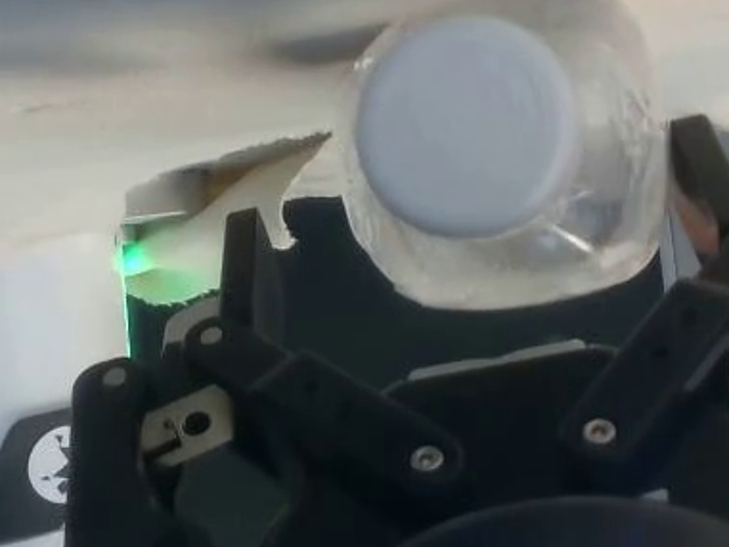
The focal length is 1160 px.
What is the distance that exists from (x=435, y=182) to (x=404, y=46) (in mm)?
20

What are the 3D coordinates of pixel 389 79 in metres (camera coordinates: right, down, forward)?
(0.004, -0.028, 0.170)

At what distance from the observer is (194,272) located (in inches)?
24.17

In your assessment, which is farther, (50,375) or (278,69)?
(50,375)

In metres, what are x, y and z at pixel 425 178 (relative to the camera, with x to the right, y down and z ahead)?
(0.009, -0.014, 0.170)

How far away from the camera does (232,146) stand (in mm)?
438

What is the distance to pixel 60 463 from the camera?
0.535m

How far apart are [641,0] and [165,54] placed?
4.11 inches

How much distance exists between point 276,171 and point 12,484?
191mm

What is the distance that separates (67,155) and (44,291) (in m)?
0.164

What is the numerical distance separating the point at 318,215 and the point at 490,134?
2.734ft

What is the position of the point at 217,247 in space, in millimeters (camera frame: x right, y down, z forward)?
(-73, -13, 578)

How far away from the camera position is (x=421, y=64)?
169 millimetres

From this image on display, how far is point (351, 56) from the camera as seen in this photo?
276 mm

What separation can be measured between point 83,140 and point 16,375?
20.9 centimetres

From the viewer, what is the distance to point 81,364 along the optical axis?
1.810ft

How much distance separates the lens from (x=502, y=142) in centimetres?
16.7

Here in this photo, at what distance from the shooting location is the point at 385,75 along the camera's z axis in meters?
0.170

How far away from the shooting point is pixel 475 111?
0.550ft
